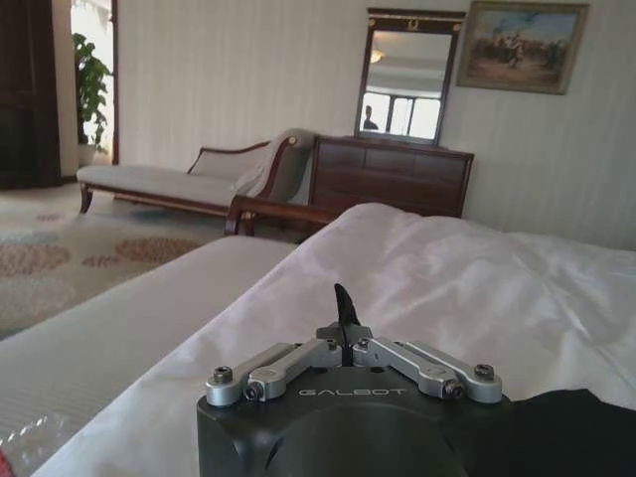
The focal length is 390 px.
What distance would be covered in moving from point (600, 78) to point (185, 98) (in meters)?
3.41

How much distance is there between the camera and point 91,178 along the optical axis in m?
3.16

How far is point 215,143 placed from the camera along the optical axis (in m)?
3.65

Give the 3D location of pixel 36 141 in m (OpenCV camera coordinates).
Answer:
(-2.855, -1.031, 3.910)

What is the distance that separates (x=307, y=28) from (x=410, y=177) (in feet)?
5.15

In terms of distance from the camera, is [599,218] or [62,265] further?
[599,218]

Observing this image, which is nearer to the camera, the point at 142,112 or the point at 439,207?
the point at 439,207

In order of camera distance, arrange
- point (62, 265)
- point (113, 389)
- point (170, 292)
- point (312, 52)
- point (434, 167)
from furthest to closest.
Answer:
point (312, 52) > point (434, 167) > point (62, 265) > point (170, 292) > point (113, 389)

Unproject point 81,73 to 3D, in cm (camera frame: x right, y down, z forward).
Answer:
(-280.4, -201.5, 457.9)

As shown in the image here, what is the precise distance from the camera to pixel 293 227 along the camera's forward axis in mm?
3490

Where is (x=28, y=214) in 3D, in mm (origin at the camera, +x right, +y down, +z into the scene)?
(-2292, -234, 3054)

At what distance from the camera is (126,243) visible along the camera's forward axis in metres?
2.65

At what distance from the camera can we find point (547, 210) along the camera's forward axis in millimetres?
3149

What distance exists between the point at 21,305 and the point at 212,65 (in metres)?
2.63

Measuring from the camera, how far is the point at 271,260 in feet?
4.22

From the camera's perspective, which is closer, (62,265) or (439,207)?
(62,265)

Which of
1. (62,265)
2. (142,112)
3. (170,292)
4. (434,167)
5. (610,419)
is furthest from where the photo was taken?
(142,112)

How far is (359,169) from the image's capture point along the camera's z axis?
2931mm

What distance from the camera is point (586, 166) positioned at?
118.93 inches

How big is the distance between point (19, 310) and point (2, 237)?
1.18m

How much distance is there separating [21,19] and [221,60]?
74.93 inches

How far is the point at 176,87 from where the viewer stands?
11.862ft

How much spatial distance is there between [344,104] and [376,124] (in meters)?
0.33
